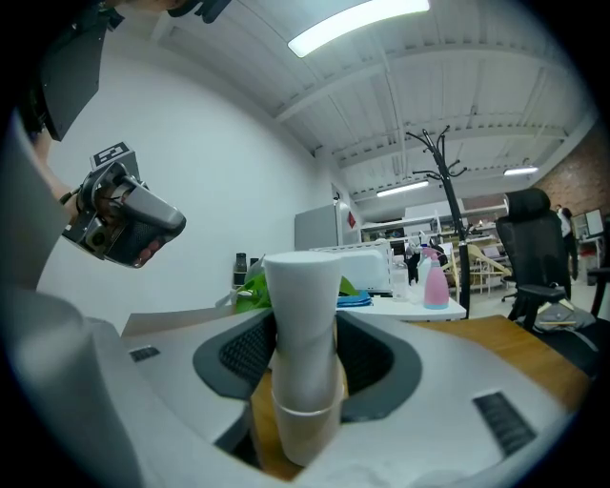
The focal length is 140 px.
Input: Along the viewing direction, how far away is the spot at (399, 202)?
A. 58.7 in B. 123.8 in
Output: B
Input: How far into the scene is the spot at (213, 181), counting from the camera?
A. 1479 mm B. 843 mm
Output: B
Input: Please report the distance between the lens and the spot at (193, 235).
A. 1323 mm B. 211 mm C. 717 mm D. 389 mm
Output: C
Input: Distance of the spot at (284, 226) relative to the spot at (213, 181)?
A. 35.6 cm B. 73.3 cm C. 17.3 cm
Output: B
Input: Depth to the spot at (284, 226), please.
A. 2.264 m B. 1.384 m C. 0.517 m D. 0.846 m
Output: B
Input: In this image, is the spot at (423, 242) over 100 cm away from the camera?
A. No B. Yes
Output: A
